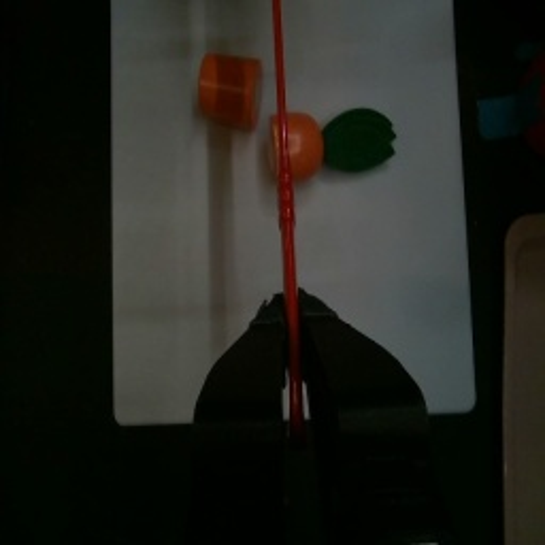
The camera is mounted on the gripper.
What is the direct line distance between pixel [256, 22] and pixel [60, 162]? Answer in inches. 7.1 inches
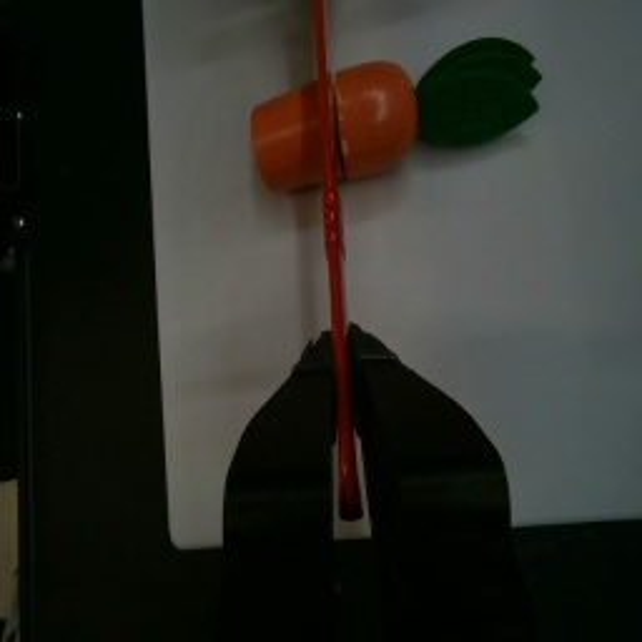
What is the direct line distance between pixel [194, 189] and pixel [164, 525]? Answer in inches. 5.7 inches
